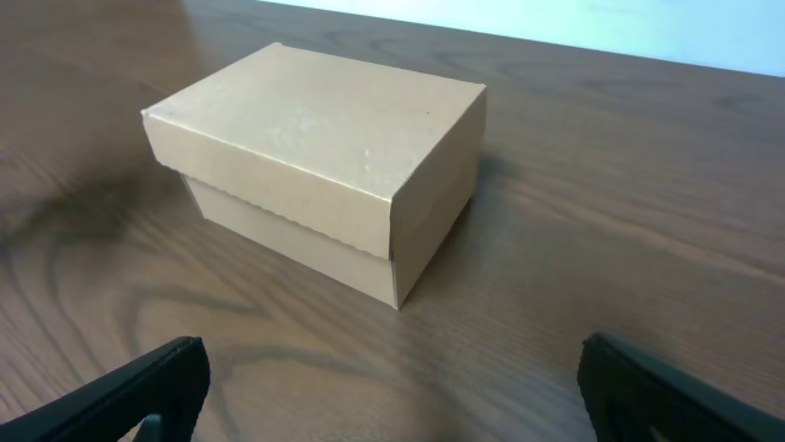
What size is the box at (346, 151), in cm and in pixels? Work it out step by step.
Actual size: about 21.3 cm
Edges: (199, 82), (461, 206)
Apparent size = sqrt((461 - 199)^2 + (206 - 82)^2) = 290 px
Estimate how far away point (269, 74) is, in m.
0.30
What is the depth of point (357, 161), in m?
0.21
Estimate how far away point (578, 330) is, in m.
0.25
